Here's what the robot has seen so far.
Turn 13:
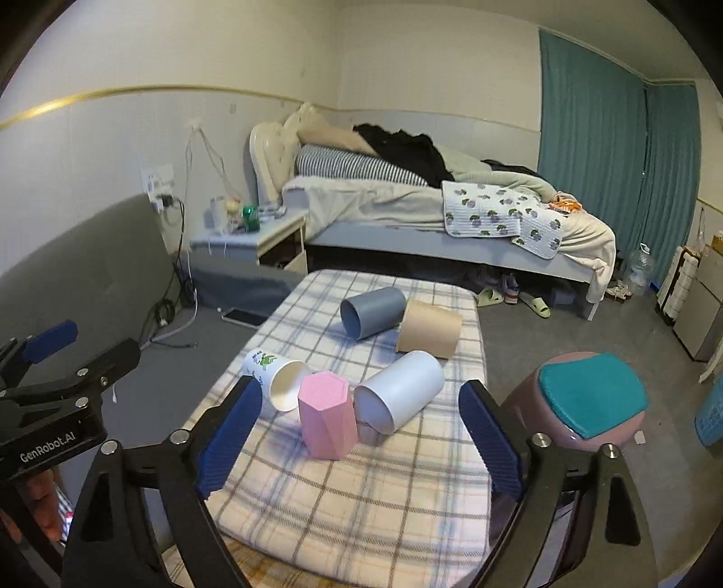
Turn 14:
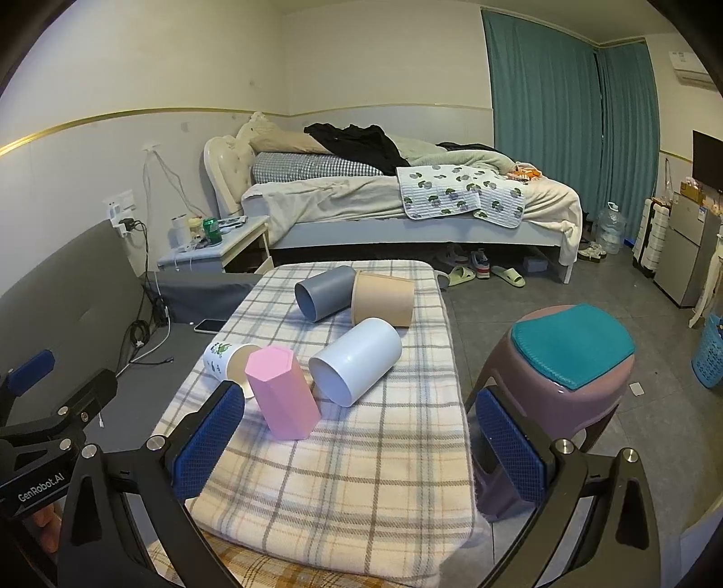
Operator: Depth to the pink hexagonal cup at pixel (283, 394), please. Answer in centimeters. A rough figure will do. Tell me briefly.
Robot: I'd estimate 25 centimeters.
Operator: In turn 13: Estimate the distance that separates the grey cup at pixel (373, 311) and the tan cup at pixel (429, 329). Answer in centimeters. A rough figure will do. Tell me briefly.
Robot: Somewhere around 10 centimeters.
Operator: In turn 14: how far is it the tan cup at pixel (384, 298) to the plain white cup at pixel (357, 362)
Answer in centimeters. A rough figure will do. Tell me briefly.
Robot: Looks like 13 centimeters.
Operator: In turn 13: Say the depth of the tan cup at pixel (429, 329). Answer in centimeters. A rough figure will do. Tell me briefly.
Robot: I'd estimate 39 centimeters.
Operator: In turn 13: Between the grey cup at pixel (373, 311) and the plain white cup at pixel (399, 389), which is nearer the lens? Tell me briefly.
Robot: The plain white cup, by the look of it.
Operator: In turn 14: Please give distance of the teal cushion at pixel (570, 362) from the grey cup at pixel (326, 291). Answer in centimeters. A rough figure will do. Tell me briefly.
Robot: I'd say 44 centimeters.
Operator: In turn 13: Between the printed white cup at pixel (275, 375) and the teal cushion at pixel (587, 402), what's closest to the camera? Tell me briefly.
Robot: That would be the printed white cup.
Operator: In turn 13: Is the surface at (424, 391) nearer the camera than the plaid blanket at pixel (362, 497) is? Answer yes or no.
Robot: no
